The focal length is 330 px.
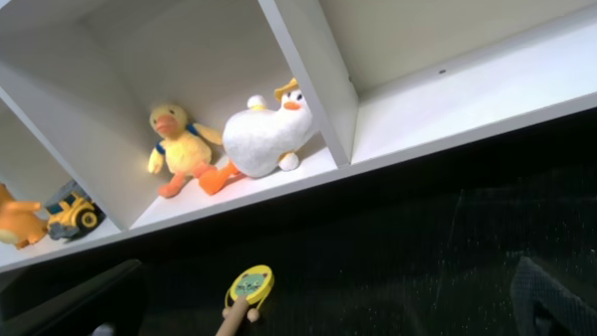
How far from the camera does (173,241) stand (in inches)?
21.84

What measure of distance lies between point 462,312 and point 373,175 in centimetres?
22.7

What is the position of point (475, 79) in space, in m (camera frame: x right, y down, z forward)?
(0.188, -0.093, 0.343)

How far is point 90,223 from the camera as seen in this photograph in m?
0.493

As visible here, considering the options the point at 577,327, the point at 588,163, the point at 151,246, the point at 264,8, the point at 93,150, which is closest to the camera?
the point at 577,327

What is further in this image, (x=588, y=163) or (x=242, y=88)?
(x=242, y=88)

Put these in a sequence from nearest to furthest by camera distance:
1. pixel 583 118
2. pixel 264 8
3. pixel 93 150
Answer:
pixel 264 8 < pixel 583 118 < pixel 93 150

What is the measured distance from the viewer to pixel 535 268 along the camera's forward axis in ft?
0.263

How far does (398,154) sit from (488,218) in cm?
10.3

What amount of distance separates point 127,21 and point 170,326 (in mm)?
393

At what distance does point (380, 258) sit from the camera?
1.042 feet

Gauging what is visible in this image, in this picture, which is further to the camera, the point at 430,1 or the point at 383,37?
the point at 383,37

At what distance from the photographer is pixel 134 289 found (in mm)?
89

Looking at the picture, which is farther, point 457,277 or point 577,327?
point 457,277

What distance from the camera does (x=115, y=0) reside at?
1.418 ft

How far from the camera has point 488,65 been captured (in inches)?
14.04

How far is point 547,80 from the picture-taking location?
0.922 feet

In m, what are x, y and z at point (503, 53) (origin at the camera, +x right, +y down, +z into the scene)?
(0.232, -0.129, 0.366)

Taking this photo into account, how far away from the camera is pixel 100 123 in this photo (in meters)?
0.444

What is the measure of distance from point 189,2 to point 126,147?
21.5 centimetres

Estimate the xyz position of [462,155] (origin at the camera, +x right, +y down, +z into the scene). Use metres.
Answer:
(0.197, -0.015, 0.390)

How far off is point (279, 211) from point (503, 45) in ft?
1.158

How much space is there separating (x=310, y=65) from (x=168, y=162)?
27.9cm
